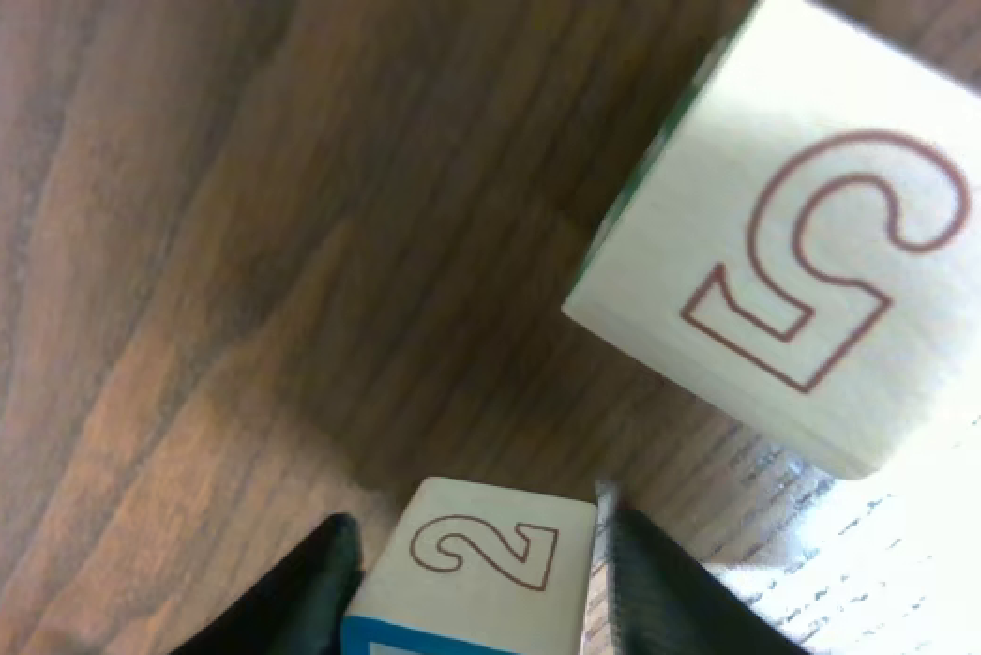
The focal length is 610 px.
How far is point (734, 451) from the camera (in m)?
0.086
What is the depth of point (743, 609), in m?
0.064
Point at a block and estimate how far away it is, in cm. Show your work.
Position in the image: (833, 271)
Edges: (747, 423), (947, 80)
Size in pixels = √((947 − 747)² + (423 − 80)²) = 397 px
Physical size ≈ 2.9 cm
Depth = focal length × physical size ÷ size in pixels = 610 × 2.9 ÷ 397 = 4.5 cm
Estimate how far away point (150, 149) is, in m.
0.095
